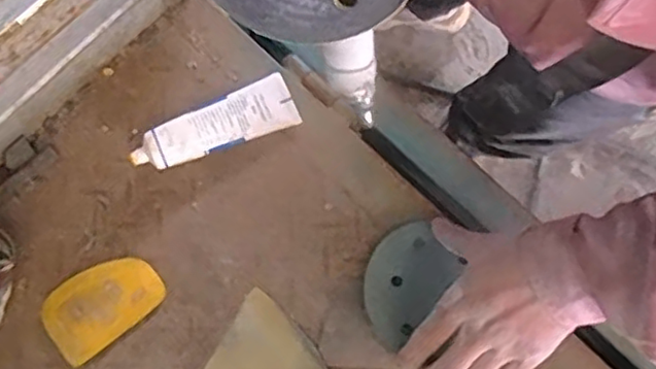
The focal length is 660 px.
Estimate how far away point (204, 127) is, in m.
0.577
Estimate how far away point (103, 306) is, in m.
0.560
